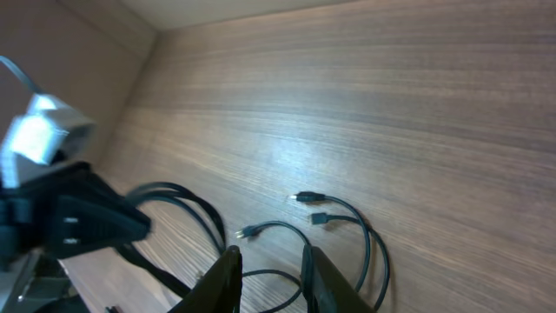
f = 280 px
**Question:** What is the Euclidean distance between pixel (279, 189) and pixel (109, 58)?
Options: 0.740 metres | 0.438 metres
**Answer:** 0.740 metres

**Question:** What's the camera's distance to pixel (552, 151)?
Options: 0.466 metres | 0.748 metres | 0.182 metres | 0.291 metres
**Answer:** 0.291 metres

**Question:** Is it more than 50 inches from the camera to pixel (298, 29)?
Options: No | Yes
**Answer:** No

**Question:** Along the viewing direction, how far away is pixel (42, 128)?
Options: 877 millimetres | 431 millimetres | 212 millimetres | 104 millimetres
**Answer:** 212 millimetres

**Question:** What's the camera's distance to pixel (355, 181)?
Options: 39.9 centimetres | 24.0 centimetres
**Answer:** 39.9 centimetres

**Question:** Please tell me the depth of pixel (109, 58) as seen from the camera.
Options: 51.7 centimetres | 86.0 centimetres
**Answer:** 86.0 centimetres

